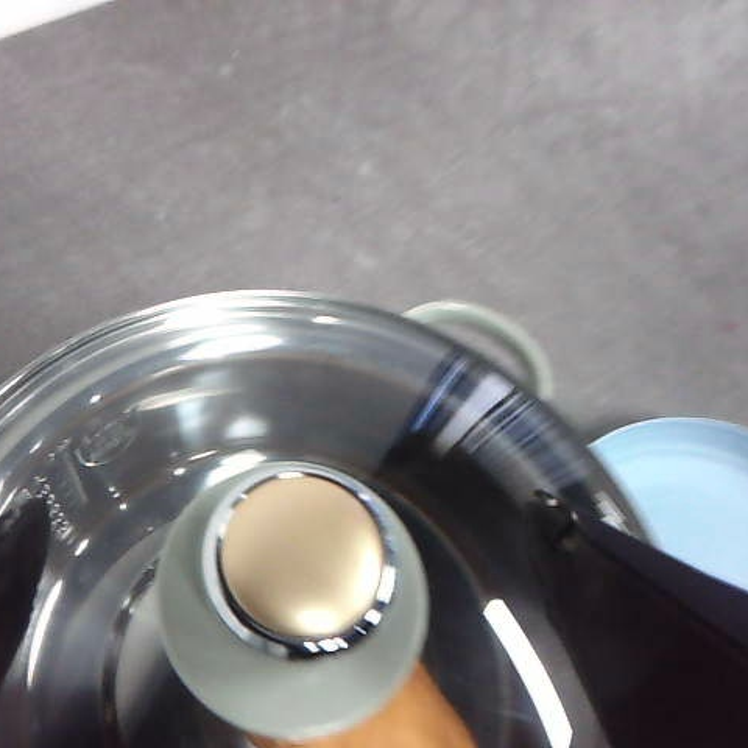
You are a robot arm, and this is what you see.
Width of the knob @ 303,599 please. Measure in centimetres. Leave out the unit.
3.9
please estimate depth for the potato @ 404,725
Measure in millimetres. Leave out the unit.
238
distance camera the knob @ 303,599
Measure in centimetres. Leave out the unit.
16.4
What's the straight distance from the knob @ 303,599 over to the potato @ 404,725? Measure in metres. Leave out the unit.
0.105
